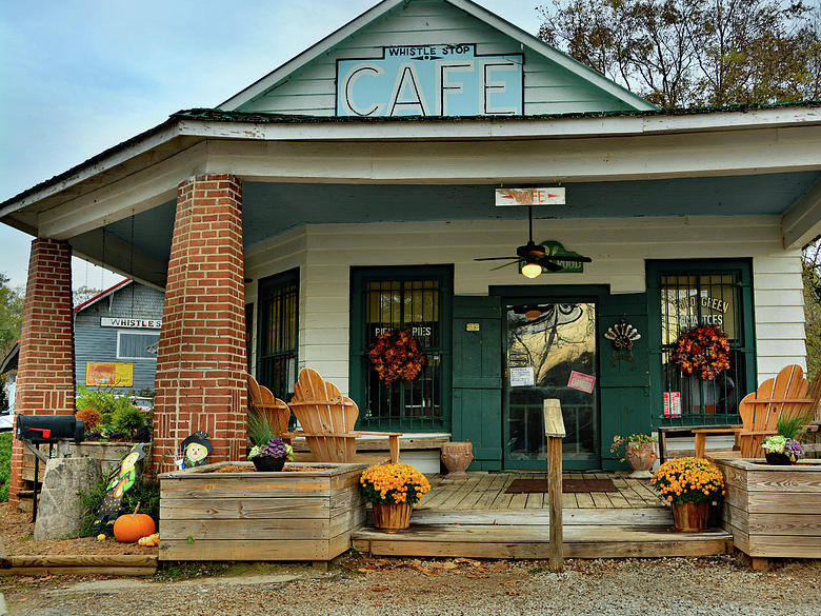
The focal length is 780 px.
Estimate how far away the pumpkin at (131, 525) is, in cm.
562.1
